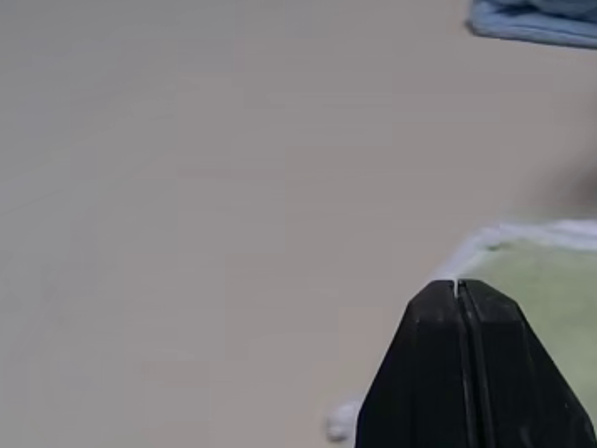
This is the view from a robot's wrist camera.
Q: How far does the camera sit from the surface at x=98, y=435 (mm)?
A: The camera is separated from the surface at x=98, y=435 by 228 mm.
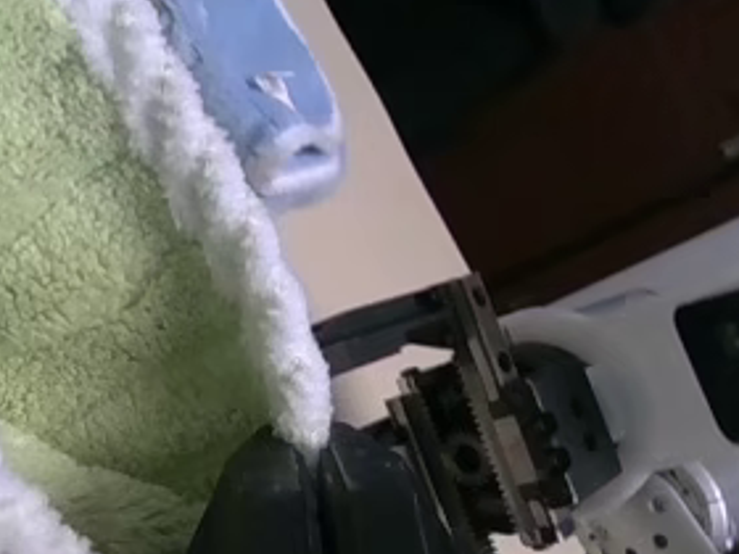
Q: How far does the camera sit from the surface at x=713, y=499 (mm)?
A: The camera is separated from the surface at x=713, y=499 by 339 mm.
